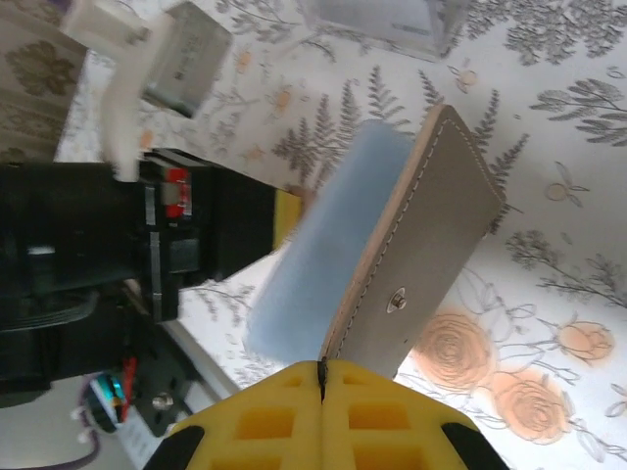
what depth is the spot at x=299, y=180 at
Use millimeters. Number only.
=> 254
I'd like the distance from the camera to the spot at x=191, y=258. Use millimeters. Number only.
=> 160
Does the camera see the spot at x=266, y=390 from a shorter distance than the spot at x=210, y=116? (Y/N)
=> Y
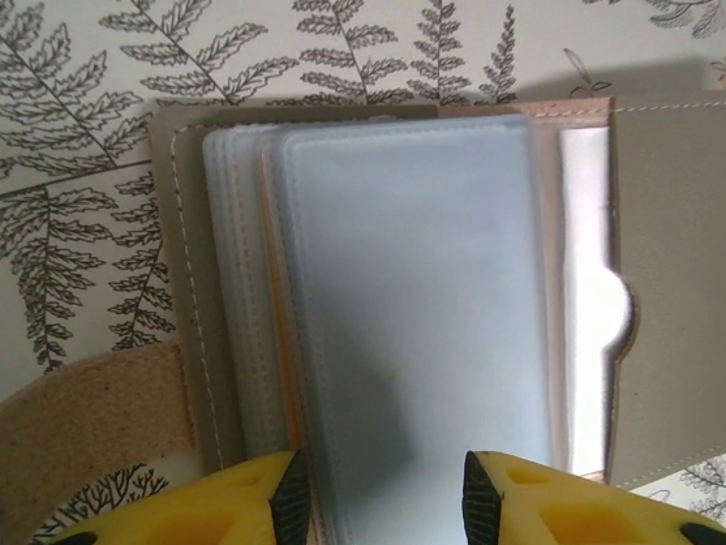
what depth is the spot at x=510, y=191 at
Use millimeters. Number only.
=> 107
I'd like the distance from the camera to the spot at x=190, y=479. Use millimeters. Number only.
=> 98
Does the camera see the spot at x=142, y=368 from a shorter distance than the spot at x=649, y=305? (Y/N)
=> Y
